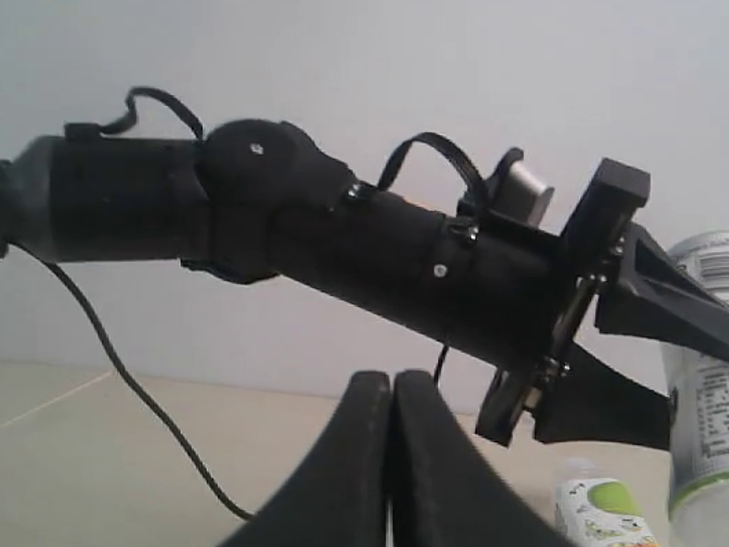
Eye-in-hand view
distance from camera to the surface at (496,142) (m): 0.676
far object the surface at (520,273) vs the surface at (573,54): surface at (573,54)
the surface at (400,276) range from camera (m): 0.297
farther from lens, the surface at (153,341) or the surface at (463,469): surface at (153,341)
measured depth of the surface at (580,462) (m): 0.627
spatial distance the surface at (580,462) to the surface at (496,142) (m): 0.314
